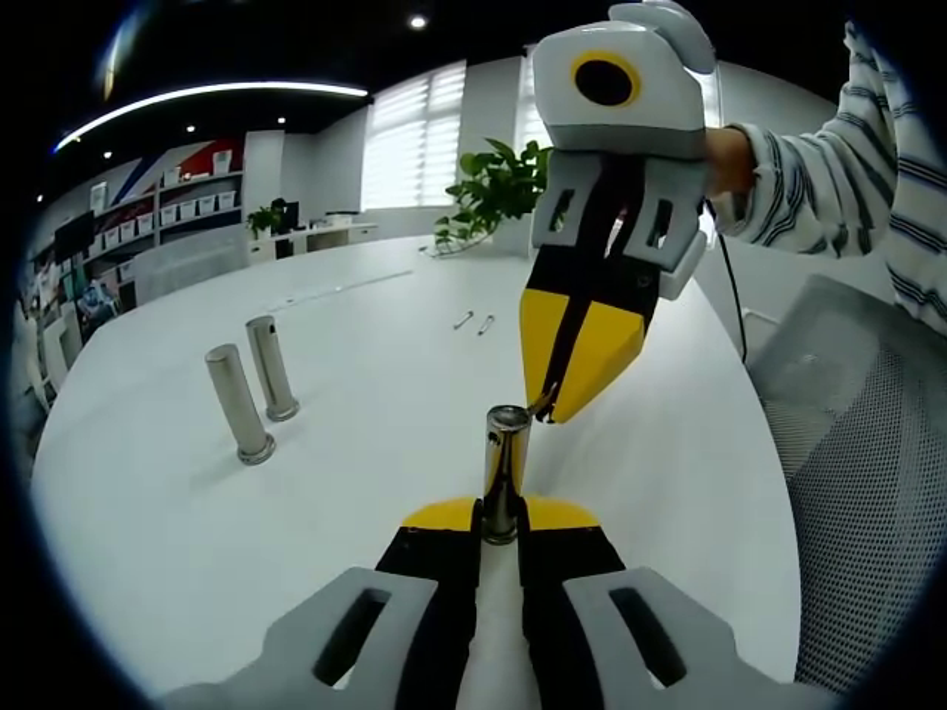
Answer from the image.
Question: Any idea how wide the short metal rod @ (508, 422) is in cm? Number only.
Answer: 1.2

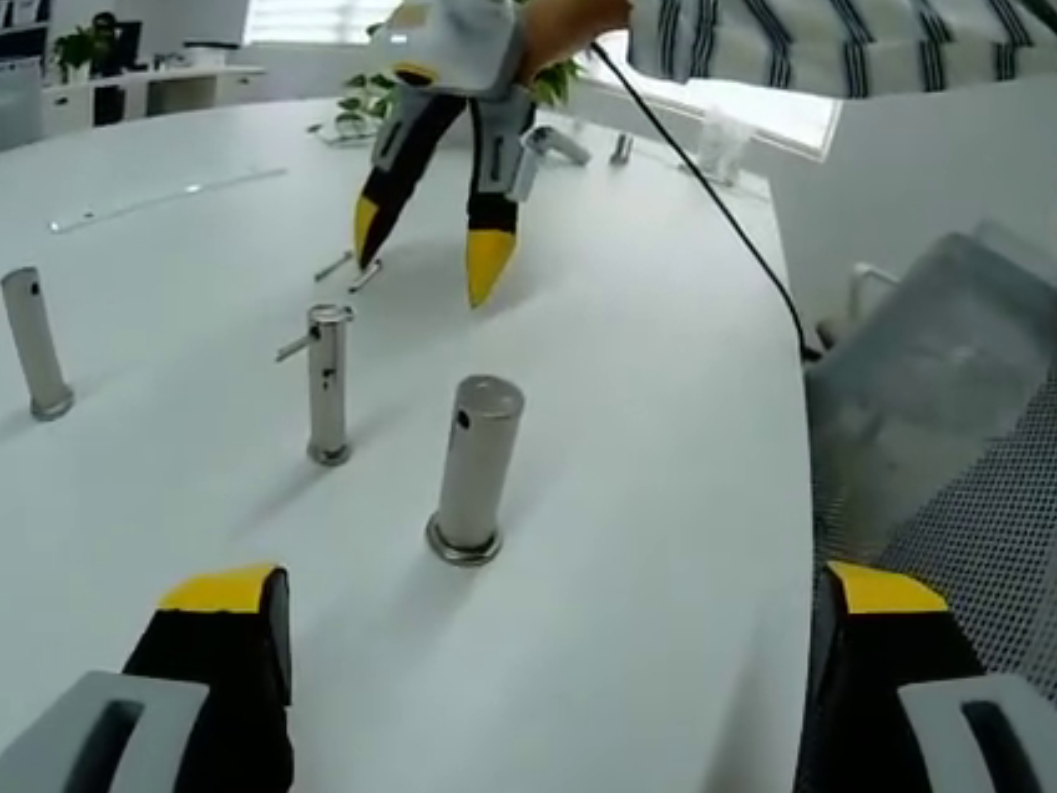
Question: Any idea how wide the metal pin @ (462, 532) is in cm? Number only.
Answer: 1.8

